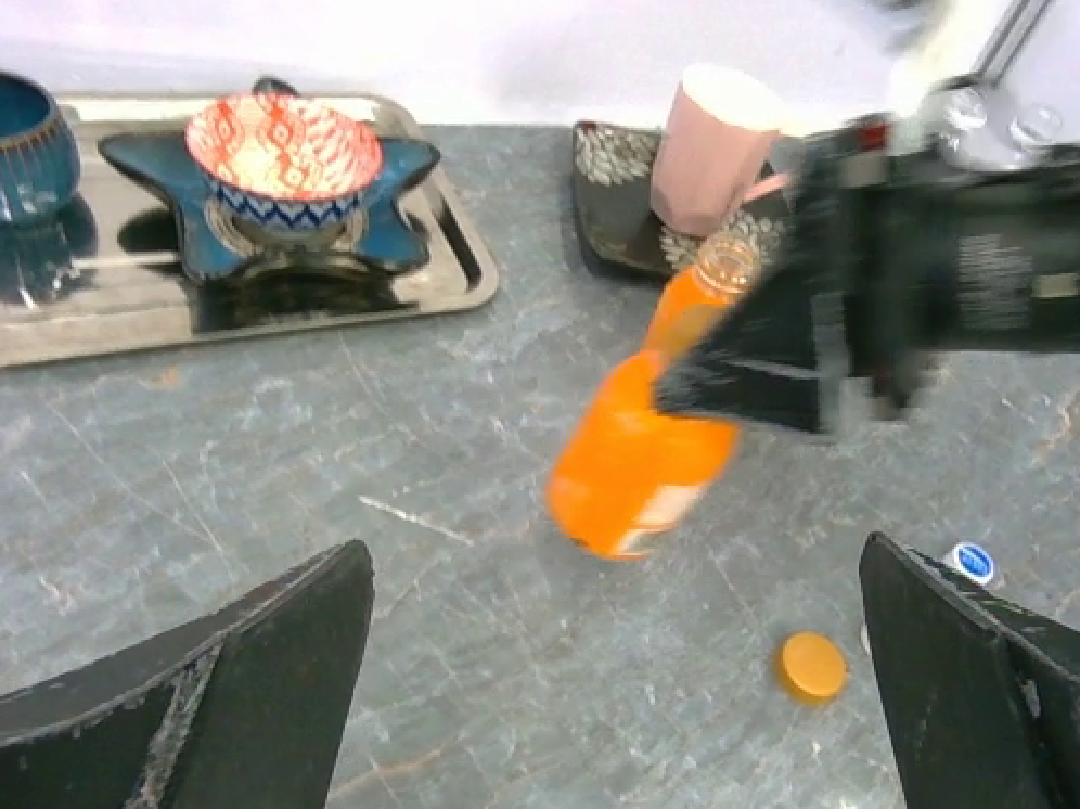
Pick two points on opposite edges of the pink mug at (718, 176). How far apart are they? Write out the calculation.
Real size: about 12.5 cm
Endpoints: (701, 234), (750, 77)
Apparent size = sqrt((750 - 701)^2 + (234 - 77)^2) = 164 px
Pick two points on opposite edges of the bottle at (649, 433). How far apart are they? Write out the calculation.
Real size: about 6.0 cm
Endpoints: (599, 392), (709, 484)
Apparent size = sqrt((709 - 599)^2 + (484 - 392)^2) = 143 px
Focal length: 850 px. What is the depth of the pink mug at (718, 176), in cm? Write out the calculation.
Distance from the camera = focal length * real size / apparent size = 850 * 12.5 / 164 = 64.8 cm
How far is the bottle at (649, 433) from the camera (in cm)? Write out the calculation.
Distance from the camera = focal length * real size / apparent size = 850 * 6.0 / 143 = 35.7 cm
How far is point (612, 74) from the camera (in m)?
0.793
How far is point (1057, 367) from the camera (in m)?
0.756
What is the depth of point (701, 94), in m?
0.627
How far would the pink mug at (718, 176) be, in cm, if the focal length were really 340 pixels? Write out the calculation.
Distance from the camera = focal length * real size / apparent size = 340 * 12.5 / 164 = 25.9 cm
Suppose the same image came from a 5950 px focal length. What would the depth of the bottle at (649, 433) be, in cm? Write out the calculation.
Distance from the camera = focal length * real size / apparent size = 5950 * 6.0 / 143 = 249.7 cm
